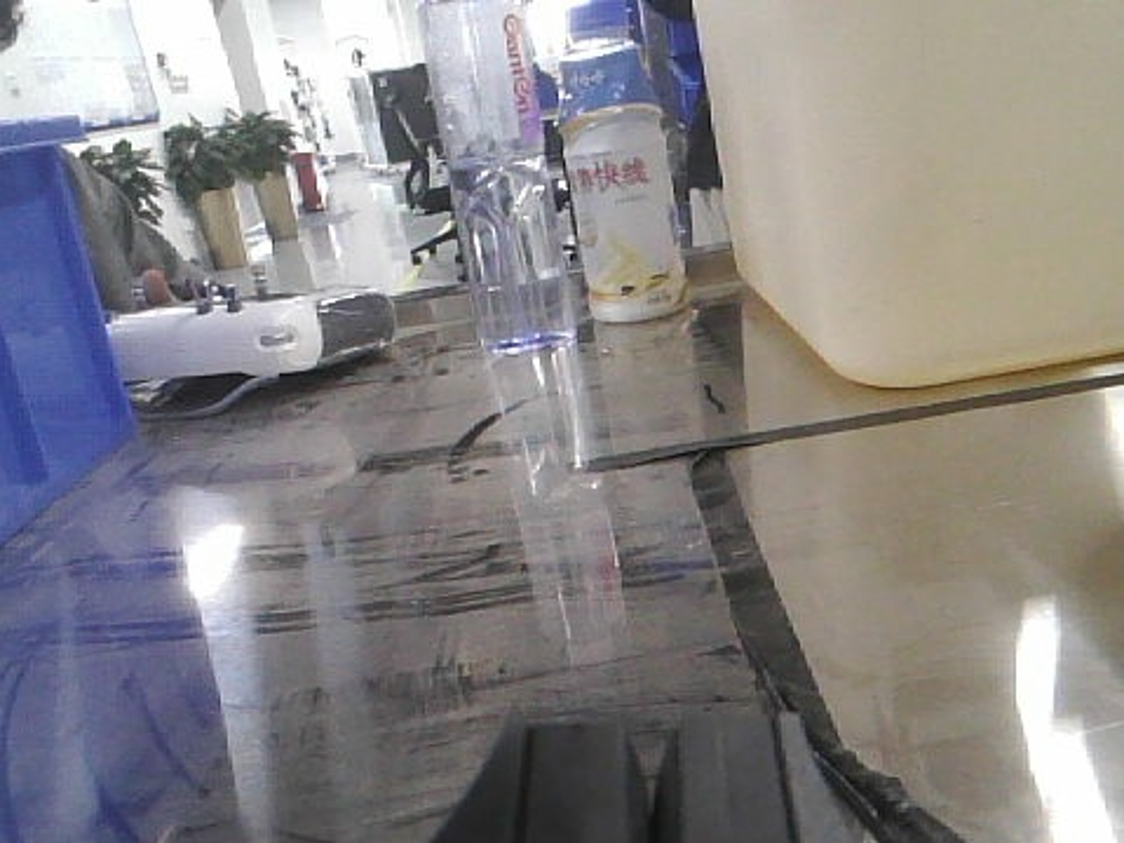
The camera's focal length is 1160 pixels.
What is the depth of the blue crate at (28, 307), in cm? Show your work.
Real size ≈ 17.8 cm
Opposite edges: (28, 123), (28, 520)
Size in the image = 520 - 123 = 397 px
Depth = focal length · real size / size in the image = 1160 · 17.8 / 397 = 52.0 cm
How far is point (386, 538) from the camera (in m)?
0.450
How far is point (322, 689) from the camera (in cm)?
34.4
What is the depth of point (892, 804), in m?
0.253
